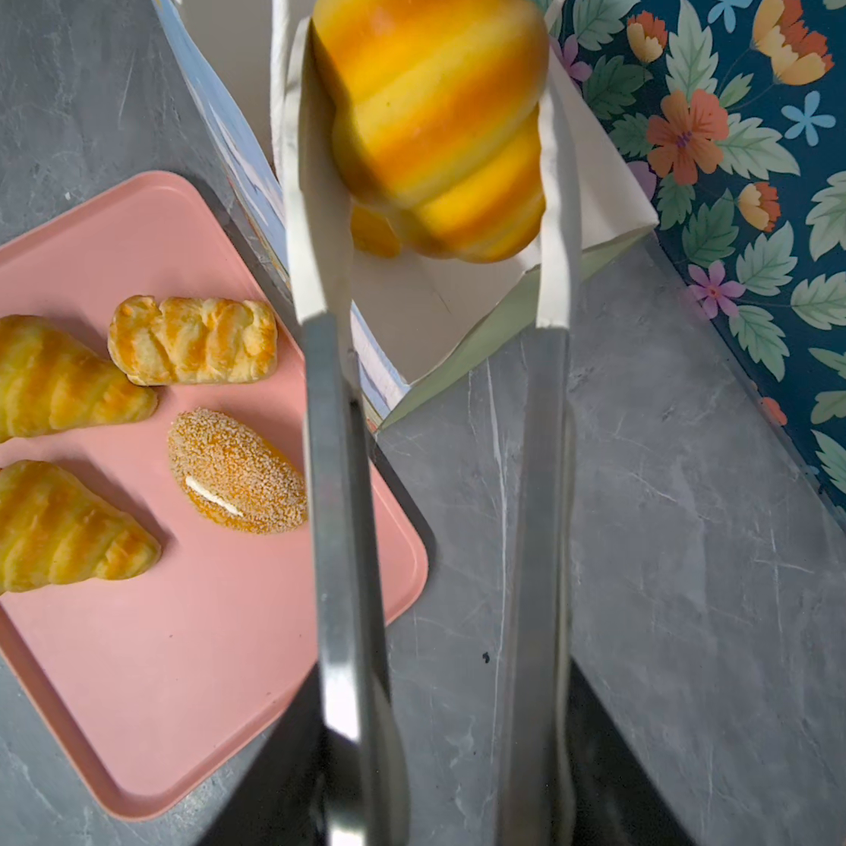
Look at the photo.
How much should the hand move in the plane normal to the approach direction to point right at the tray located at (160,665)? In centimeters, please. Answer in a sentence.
Shift 20.0 cm left and 24.6 cm down.

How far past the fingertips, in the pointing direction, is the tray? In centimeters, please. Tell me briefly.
Approximately 18.6 cm.

